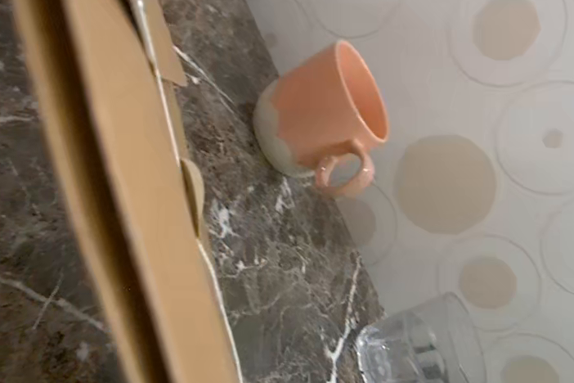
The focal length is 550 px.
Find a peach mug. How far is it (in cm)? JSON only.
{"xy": [321, 119], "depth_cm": 44.8}
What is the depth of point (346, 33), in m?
0.60
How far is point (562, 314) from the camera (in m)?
0.57
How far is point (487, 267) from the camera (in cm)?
59.5
